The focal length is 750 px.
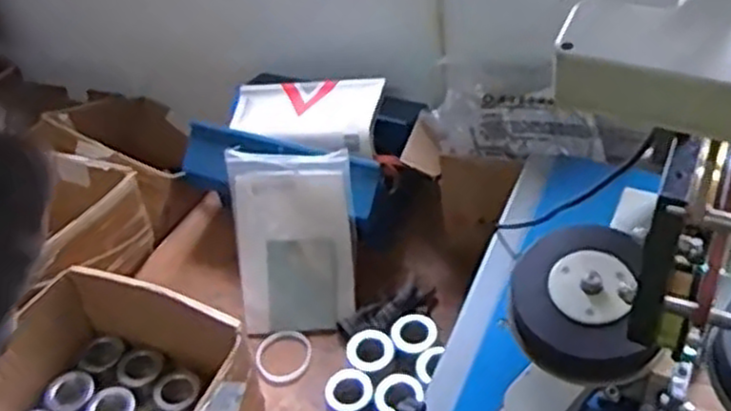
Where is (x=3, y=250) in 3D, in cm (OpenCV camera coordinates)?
(-15.4, 1.9, 32.3)

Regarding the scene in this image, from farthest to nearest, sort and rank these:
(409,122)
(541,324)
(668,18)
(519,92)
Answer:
(409,122) > (519,92) > (541,324) > (668,18)

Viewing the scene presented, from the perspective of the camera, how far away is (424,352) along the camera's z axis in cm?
109.0

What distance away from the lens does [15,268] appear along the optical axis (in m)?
0.329

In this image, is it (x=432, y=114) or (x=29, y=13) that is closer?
(x=432, y=114)

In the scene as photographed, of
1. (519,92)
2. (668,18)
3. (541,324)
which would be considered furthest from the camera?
(519,92)

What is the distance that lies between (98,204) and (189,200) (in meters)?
0.217

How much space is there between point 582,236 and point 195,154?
77.4 cm

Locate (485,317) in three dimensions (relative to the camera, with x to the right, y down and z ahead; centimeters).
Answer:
(14.2, 13.1, 89.8)

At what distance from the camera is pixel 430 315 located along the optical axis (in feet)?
3.809

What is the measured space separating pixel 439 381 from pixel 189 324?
469mm

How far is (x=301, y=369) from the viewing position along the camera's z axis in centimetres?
113.4

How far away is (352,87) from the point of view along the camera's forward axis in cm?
124.0

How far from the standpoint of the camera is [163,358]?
112.7 centimetres

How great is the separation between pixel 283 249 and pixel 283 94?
265 millimetres

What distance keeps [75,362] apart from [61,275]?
136 millimetres

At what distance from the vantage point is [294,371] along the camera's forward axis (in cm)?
113.4

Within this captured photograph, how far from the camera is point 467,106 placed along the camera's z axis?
1117 millimetres

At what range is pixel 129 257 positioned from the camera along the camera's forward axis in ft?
4.095

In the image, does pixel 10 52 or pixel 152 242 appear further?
pixel 10 52

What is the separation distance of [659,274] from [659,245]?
2.1 cm

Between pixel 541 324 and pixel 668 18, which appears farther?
pixel 541 324

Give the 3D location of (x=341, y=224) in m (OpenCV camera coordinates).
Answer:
(-0.036, 0.029, 1.149)
